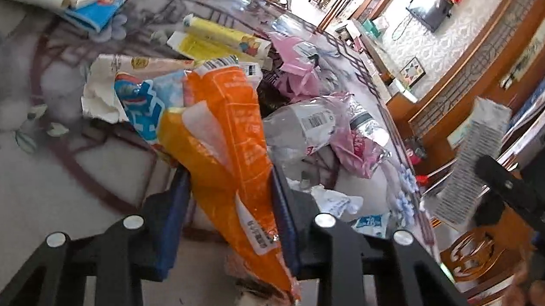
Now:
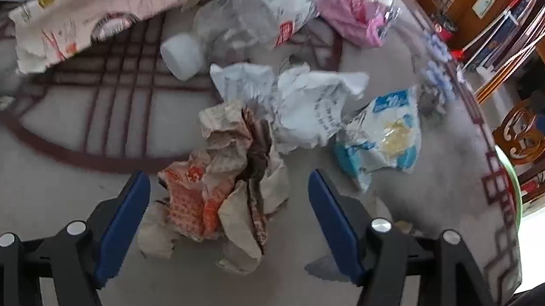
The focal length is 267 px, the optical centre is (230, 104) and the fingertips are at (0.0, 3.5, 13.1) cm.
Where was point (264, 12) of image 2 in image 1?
[300, 137]
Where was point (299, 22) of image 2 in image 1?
[317, 148]
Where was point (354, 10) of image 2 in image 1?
[355, 143]
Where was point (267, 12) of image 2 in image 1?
[302, 138]
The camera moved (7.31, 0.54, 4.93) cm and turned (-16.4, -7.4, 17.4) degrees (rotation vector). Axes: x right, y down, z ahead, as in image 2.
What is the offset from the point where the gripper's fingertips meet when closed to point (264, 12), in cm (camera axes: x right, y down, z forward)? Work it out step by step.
In image 1: (300, 137)
Lens distortion: small
Corrected for the turn = (300, 137) rotated by (16.4, 7.4, -17.4) degrees = (335, 31)
Disparity in x = 335 - 264 = 71 px
Pixels from centre = 335 - 230 = 105 px
Depth = (focal length · move right - pixels from centre · move ahead) / disparity = (267 · 7.31 - 105 · 4.93) / 71 = (1951.77 - 517.65) / 71 = 1434.12 / 71 = 20.2 cm
Right of the camera ≈ 2.7 cm
Down from the camera ≈ -7.3 cm
Offset = (right, down, depth) - fingertips = (2.7, -7.3, 20.2) - (0.0, 3.5, 13.1) = (2.7, -10.8, 7.1) cm
Between the fingers? no
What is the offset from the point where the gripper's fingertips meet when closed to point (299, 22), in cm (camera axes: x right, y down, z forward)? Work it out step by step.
In image 1: (317, 148)
Lens distortion: small
Corrected for the turn = (317, 148) rotated by (16.4, 7.4, -17.4) degrees = (356, 37)
Disparity in x = 356 - 299 = 57 px
Pixels from centre = 356 - 230 = 126 px
Depth = (focal length · move right - pixels from centre · move ahead) / disparity = (267 · 7.31 - 126 · 4.93) / 57 = (1951.77 - 621.18) / 57 = 1330.59 / 57 = 23.3 cm
Right of the camera ≈ 6.4 cm
Down from the camera ≈ -7.6 cm
Offset = (right, down, depth) - fingertips = (6.4, -7.6, 23.3) - (0.0, 3.5, 13.1) = (6.4, -11.1, 10.2) cm
Between the fingers? no
